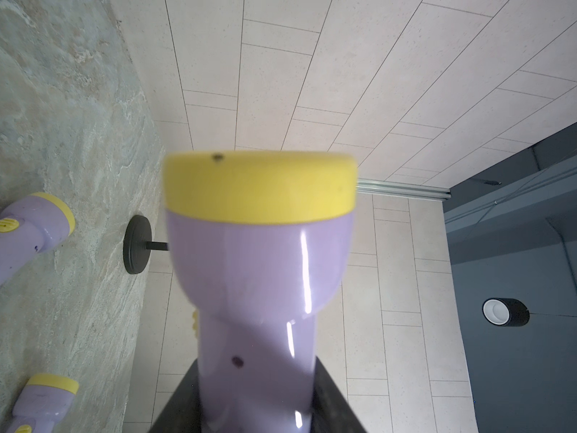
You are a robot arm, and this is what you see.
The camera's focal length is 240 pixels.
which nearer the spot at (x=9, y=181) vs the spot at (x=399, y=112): The spot at (x=9, y=181)
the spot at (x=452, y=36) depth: 44.8 cm
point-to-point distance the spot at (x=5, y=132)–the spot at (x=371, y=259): 81.2 cm
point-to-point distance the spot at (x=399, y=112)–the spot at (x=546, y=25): 21.5 cm
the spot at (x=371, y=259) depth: 79.2 cm
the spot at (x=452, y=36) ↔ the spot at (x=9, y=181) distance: 62.1 cm
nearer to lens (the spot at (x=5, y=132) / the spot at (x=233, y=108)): The spot at (x=5, y=132)
